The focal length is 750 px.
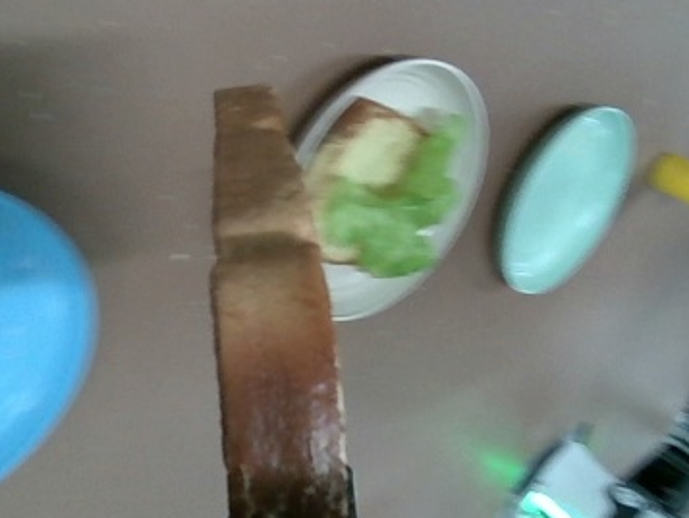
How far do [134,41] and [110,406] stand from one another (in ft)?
0.756

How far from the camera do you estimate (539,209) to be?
73.2 cm

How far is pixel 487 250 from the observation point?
710mm

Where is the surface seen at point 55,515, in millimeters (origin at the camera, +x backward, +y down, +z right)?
(-484, 163, -185)

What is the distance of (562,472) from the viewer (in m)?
1.122

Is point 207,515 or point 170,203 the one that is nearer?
point 170,203

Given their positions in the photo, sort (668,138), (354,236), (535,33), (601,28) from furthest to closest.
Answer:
(668,138)
(601,28)
(535,33)
(354,236)

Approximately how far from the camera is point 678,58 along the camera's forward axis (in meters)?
0.803

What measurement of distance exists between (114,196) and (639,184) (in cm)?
68.9

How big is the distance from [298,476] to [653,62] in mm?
760

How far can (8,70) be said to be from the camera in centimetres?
33.2

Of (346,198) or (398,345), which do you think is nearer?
(346,198)

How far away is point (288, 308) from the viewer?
0.411 feet

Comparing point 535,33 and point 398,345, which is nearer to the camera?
point 535,33

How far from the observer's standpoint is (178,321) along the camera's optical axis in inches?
18.88

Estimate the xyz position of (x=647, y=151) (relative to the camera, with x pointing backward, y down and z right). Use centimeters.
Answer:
(-86.0, -12.5, 35.1)

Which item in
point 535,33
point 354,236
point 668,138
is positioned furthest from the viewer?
point 668,138

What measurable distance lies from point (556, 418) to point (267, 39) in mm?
830

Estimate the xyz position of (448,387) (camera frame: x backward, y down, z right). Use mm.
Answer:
(-790, 134, 109)

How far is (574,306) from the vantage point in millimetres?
927

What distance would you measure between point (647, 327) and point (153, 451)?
90.6cm

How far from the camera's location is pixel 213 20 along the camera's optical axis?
0.392 metres

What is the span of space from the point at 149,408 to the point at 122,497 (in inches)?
2.85
